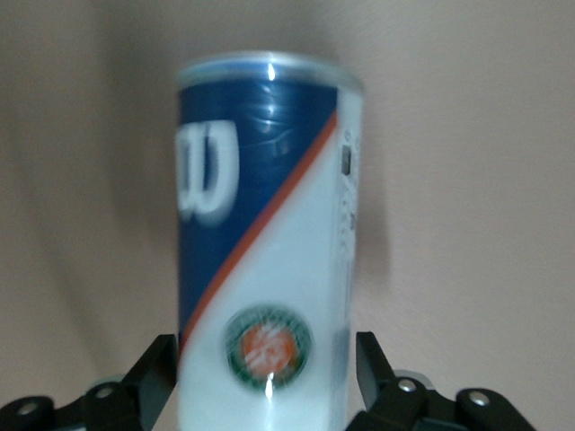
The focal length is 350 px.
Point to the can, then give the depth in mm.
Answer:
[269, 225], 108 mm

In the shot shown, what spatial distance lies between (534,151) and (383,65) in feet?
0.295

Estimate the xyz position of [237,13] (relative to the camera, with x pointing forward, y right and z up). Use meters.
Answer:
(0.183, -0.028, 0.108)

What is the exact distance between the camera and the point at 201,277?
0.375 feet

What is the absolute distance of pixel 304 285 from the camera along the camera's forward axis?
112mm

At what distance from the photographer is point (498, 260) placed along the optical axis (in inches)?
7.28

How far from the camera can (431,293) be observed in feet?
0.628

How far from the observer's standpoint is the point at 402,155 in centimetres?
18.4

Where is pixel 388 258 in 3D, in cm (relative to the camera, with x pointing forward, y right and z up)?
(19.0, 5.4, -2.3)

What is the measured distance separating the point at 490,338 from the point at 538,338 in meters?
0.025

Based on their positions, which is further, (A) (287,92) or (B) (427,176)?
(B) (427,176)

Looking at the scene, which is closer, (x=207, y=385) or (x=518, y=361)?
(x=207, y=385)

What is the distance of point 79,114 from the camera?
0.647 feet

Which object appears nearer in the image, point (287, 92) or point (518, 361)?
point (287, 92)

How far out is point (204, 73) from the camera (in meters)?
0.108

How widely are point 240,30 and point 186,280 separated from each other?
13.7 cm

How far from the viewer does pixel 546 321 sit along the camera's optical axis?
188 millimetres

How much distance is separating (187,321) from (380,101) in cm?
14.2
